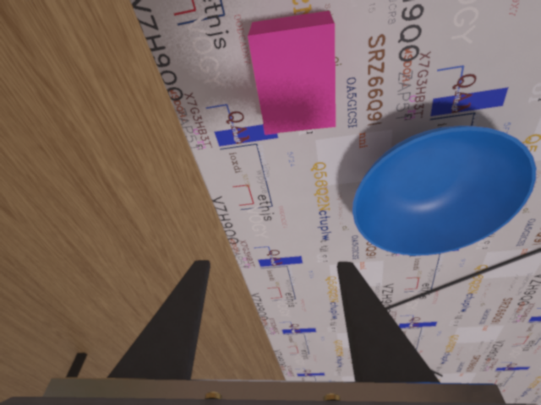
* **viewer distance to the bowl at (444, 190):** 33 centimeters.
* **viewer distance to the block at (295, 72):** 23 centimeters.
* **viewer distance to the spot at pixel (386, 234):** 34 centimeters.
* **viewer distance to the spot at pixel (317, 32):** 21 centimeters.
